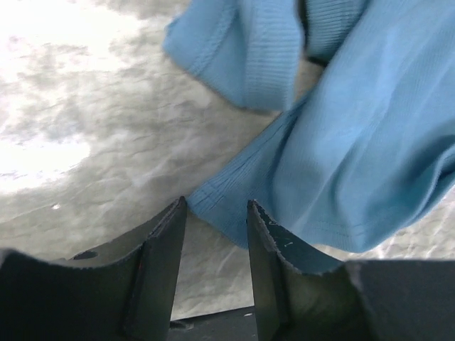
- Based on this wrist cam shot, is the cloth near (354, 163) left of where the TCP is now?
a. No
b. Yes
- a. No
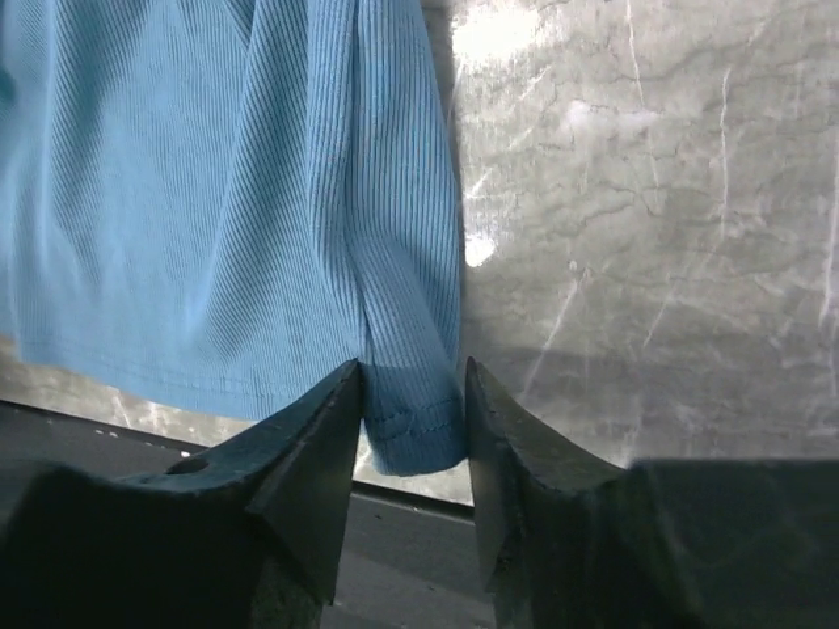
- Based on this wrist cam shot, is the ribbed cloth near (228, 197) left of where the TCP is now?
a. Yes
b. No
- a. Yes
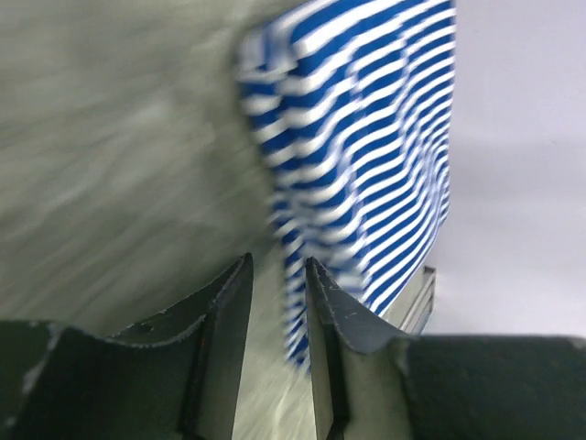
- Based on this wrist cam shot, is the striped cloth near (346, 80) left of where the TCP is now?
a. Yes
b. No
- b. No
